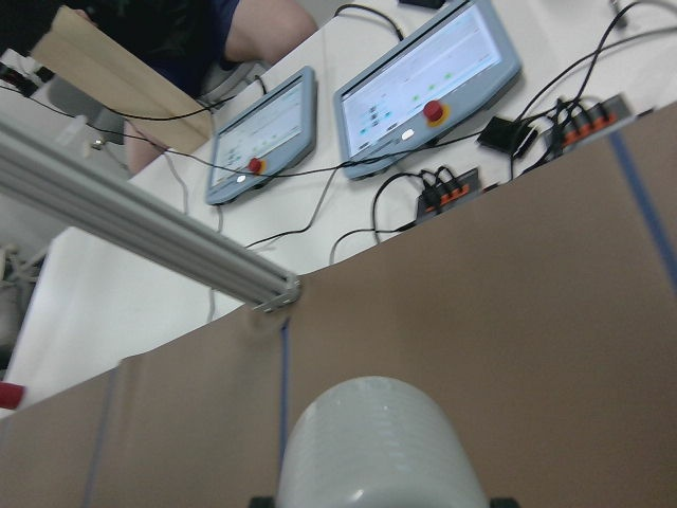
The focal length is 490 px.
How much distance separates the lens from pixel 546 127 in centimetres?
60.2

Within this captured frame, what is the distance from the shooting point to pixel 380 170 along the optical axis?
2.445ft

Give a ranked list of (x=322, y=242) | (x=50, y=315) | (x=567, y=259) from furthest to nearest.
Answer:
(x=50, y=315) > (x=322, y=242) > (x=567, y=259)

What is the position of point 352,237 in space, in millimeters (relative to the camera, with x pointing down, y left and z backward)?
(-23, -20, -745)

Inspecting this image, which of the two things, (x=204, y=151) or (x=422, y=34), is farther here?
(x=204, y=151)

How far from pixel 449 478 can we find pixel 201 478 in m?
0.542

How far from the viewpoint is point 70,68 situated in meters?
1.020

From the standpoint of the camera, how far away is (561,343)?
0.397 m

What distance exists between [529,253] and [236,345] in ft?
1.291

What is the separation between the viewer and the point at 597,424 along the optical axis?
1.174 ft

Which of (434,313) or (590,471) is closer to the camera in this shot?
(590,471)

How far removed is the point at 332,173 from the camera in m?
0.844

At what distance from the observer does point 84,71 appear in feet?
3.370

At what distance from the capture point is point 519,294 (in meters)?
0.436

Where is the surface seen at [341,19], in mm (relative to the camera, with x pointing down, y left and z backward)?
(-490, -3, -1029)

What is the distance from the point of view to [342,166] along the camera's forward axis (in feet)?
2.570

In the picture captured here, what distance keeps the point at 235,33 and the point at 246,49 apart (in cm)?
4.6

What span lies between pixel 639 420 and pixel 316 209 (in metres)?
0.584

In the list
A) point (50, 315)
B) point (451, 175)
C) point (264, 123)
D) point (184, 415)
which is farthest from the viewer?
point (50, 315)

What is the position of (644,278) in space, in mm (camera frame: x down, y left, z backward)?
(20, -236, -378)

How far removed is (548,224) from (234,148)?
76.0 cm

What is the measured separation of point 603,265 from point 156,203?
40.5 cm

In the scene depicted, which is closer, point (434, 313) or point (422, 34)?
point (434, 313)
